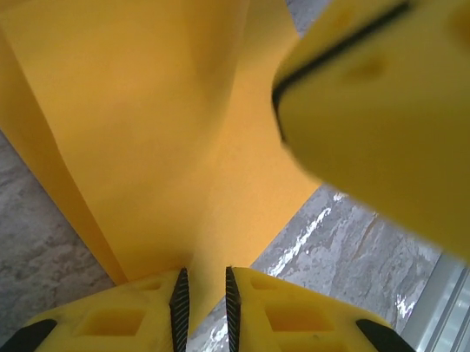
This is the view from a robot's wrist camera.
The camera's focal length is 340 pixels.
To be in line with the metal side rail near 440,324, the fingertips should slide 5.5 in right.
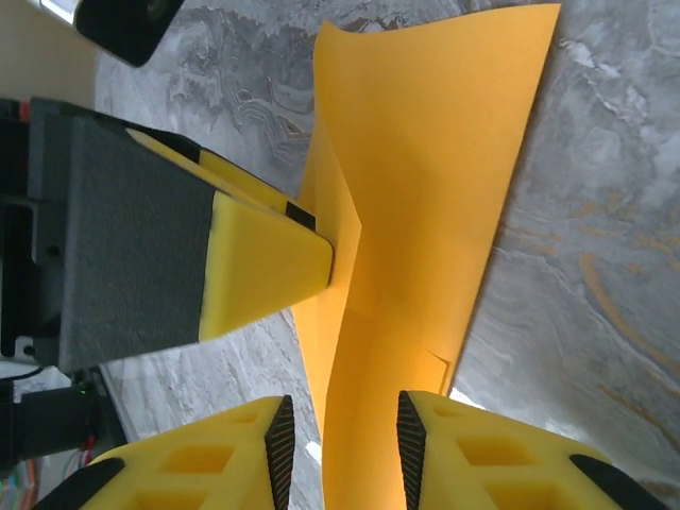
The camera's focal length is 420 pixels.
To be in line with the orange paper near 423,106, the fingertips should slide 1.0 in right.
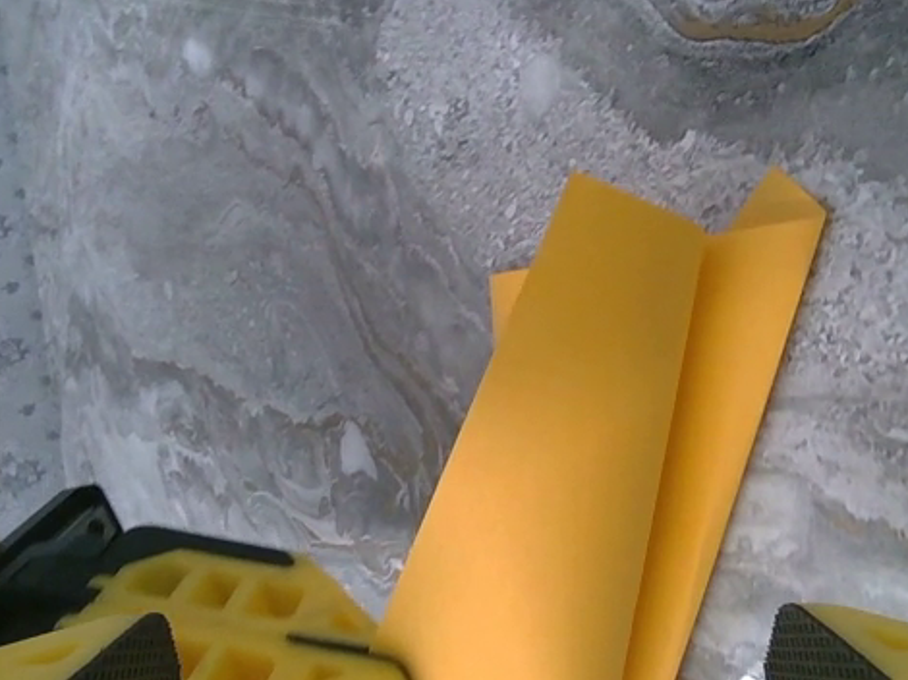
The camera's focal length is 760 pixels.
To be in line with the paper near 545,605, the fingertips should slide 0.5 in right.
